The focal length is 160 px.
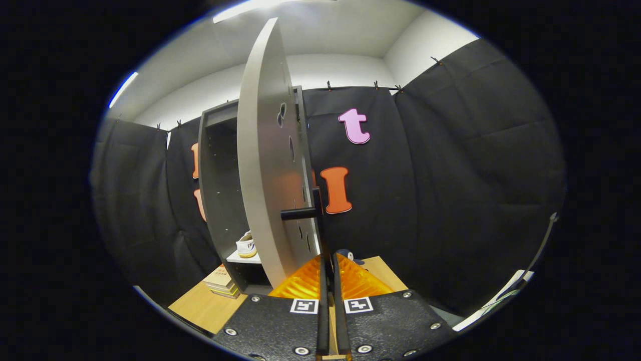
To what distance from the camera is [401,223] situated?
3.469ft

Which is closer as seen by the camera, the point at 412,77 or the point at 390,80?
the point at 412,77

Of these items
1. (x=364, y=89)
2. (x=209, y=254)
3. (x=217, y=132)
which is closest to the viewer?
(x=217, y=132)

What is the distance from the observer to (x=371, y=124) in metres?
1.06

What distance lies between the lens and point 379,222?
1050 mm

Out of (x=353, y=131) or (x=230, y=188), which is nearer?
(x=230, y=188)

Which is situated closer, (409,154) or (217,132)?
(217,132)

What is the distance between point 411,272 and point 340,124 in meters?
1.45

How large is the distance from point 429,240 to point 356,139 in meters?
1.00

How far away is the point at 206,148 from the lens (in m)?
0.46

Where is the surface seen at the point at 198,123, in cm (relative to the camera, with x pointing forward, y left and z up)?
(87.7, 97.4, 55.7)

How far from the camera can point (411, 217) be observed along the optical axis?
3.490 feet

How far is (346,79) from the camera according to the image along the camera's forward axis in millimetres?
1114

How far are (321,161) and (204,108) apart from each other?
1.19m

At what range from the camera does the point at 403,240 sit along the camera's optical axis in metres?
1.06

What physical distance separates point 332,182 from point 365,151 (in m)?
0.33

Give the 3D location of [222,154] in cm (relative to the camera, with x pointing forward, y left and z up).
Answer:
(57.2, 42.6, 15.6)

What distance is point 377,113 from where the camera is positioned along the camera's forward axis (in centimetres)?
106.2

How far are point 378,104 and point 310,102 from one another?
0.52m

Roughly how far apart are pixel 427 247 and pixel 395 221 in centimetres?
38.0

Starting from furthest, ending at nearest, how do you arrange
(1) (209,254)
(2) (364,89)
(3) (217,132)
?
(2) (364,89) > (1) (209,254) > (3) (217,132)

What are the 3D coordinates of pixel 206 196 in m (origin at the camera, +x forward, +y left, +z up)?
(0.441, 0.395, -0.037)

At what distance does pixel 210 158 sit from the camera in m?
0.48
